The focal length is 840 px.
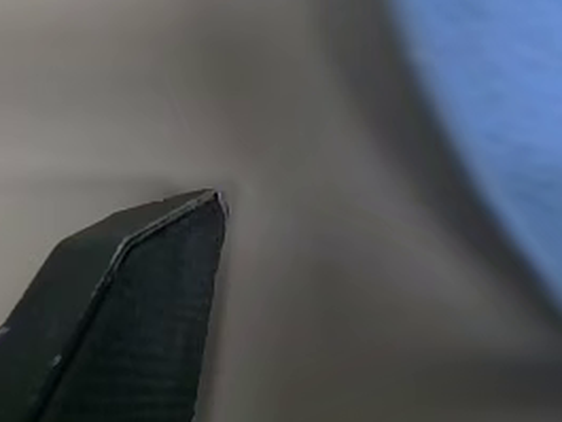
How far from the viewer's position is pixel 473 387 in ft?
0.342

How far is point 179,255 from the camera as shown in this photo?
91 millimetres

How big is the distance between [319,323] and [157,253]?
0.097 ft

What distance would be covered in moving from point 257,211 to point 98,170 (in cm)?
2.2

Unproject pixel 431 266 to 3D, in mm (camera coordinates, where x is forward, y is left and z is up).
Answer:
(111, -20, -7)

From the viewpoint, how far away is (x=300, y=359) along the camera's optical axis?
105 mm

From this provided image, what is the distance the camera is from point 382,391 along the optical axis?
0.104 meters

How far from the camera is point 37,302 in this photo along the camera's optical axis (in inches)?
2.92

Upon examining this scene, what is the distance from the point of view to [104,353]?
0.073 metres

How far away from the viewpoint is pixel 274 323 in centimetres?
10.7

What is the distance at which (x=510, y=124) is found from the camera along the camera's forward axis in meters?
0.109

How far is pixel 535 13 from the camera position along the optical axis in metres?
0.115

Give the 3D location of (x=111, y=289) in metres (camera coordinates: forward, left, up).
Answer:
(0.075, 0.014, -0.007)

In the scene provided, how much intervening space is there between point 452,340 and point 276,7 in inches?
2.21

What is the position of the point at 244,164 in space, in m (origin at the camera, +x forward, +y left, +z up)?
(0.116, 0.005, 0.006)

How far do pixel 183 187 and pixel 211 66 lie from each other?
0.76 inches

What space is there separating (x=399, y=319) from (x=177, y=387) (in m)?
0.032
